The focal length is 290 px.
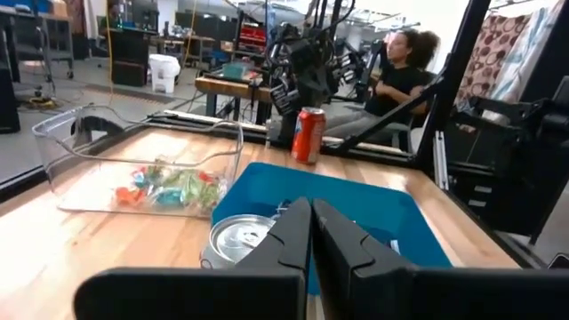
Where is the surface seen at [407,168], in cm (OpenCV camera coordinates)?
(32.4, 1.6, 76.7)

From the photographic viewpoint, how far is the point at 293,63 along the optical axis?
1.890 feet

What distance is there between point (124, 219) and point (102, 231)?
0.033m

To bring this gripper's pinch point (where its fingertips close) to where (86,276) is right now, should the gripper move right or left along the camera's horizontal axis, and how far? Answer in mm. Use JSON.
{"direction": "left", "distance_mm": 213}

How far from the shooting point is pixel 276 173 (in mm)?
463

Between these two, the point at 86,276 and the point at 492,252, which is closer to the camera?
the point at 86,276

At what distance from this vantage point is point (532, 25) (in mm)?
2354

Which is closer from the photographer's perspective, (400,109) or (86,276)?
(86,276)

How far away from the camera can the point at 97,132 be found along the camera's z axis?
584 millimetres

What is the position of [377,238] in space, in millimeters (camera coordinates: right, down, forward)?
(139, 116, 438)

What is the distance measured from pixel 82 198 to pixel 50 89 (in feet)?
14.876

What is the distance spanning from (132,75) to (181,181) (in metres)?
5.164

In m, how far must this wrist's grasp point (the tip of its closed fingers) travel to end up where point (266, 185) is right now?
0.363

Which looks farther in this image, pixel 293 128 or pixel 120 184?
pixel 293 128

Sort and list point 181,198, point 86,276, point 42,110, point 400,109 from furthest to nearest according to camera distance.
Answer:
point 42,110 → point 400,109 → point 181,198 → point 86,276

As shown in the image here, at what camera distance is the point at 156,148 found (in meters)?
0.624

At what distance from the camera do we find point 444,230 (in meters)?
0.489

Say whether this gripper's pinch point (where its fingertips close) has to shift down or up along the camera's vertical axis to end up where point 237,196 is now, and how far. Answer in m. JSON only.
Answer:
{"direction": "down", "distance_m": 0.030}

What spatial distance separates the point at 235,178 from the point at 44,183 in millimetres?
293

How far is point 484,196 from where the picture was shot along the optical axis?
2.557 feet

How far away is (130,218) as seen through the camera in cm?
38.8

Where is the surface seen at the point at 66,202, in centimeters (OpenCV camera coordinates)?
(-30.7, 5.5, 39.7)

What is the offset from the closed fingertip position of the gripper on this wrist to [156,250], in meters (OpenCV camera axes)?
(-0.165, 0.085, 0.231)

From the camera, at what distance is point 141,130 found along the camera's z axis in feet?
2.337

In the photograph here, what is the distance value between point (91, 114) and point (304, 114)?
0.450 m

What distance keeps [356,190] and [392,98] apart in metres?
1.602

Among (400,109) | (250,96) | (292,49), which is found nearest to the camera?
(292,49)
